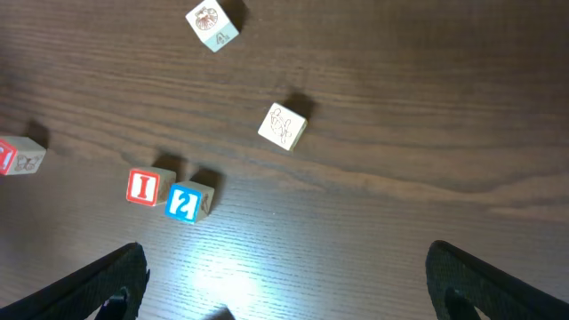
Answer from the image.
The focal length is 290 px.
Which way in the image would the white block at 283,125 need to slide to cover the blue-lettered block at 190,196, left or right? Left.
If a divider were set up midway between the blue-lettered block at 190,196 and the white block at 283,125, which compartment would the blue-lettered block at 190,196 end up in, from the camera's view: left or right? Left.
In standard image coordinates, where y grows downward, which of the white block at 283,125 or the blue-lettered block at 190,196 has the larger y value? The blue-lettered block.
